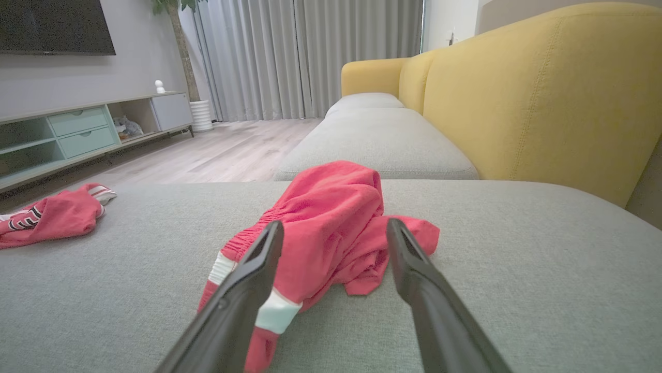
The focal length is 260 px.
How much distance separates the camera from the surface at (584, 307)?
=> 21 cm
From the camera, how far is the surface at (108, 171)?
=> 194 cm
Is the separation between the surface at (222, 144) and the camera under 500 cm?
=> yes
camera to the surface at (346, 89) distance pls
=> 275 cm
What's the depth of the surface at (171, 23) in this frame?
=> 272 cm
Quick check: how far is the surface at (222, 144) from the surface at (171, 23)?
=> 160 cm
